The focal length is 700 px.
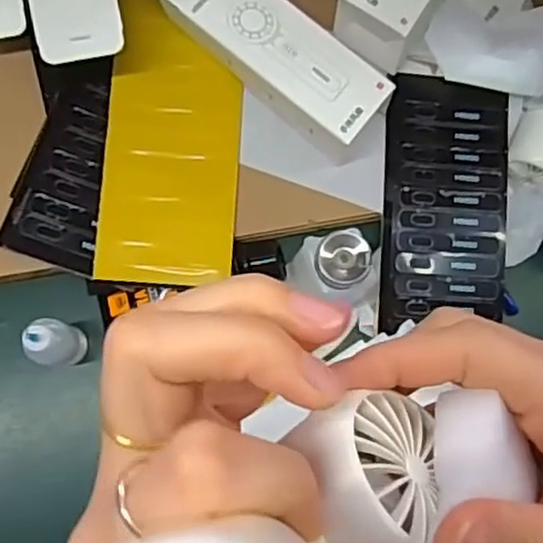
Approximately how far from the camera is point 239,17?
1.865 ft

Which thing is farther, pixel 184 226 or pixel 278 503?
pixel 184 226

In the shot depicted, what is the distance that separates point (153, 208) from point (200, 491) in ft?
1.599

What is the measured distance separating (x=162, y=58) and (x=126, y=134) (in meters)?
0.074

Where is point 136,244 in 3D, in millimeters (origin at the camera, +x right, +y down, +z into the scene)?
(-106, -20, 590)

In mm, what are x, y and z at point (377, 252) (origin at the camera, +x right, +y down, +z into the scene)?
(94, -16, 606)

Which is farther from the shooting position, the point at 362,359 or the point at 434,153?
the point at 434,153

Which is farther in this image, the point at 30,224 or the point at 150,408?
the point at 30,224

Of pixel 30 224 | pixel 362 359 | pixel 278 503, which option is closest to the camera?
pixel 278 503

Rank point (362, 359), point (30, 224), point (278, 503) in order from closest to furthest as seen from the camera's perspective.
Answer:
point (278, 503) < point (362, 359) < point (30, 224)

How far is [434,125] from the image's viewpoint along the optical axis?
0.622 m

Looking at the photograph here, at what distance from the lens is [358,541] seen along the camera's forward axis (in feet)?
0.505

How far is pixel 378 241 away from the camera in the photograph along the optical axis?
60.5 cm

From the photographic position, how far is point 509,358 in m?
0.171

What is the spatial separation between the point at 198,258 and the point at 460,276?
226mm

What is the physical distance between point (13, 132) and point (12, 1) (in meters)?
0.100

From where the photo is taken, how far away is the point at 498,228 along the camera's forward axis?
23.59 inches

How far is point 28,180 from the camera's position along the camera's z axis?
60.0 centimetres

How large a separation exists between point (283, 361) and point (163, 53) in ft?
1.726

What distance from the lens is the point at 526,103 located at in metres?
0.646

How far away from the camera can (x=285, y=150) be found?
24.06 inches

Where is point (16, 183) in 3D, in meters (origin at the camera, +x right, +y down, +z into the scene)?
(-0.201, -0.069, 0.600)

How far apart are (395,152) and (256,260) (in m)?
0.154
